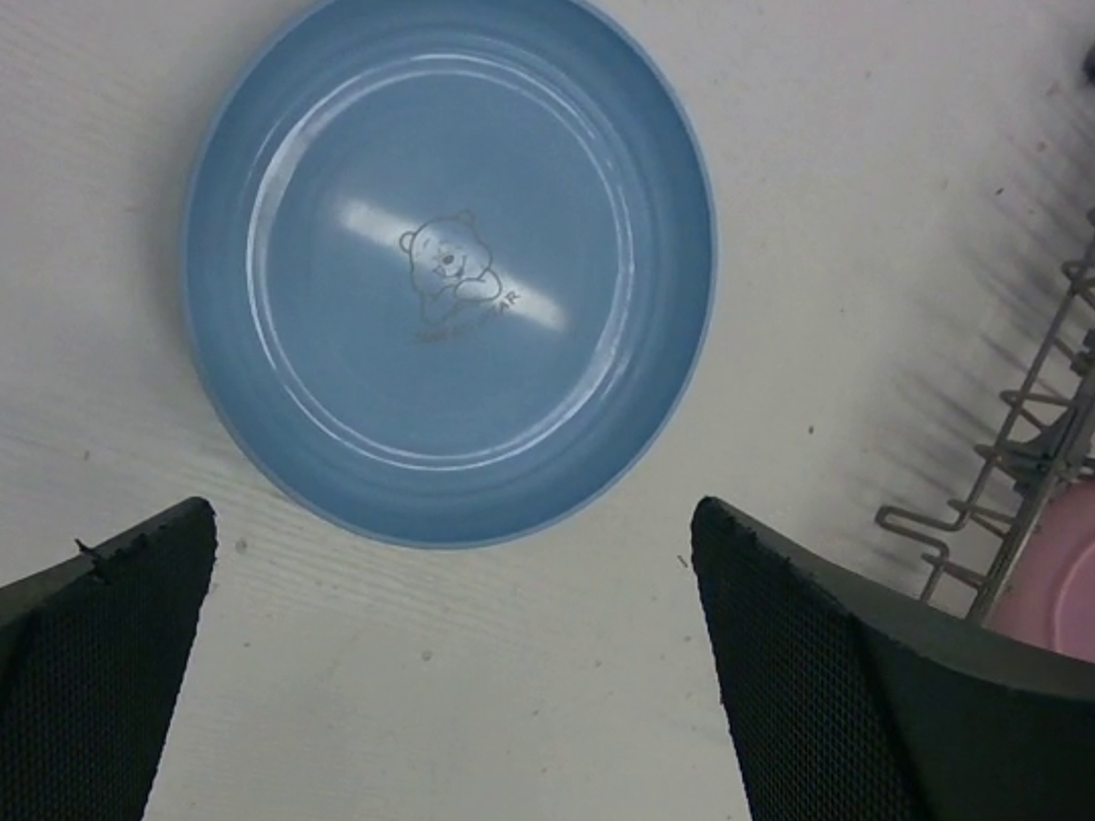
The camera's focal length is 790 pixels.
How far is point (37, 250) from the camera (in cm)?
24.2
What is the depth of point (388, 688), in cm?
32.4
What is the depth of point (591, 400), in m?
0.322
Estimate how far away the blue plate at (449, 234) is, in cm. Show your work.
Physical span ≈ 19.3 cm
Edge pixels: (183, 255), (712, 255)
Apparent span = 712 − 183 = 529 px
Depth = focal length × physical span ÷ apparent span = 790 × 19.3 ÷ 529 = 28.8 cm
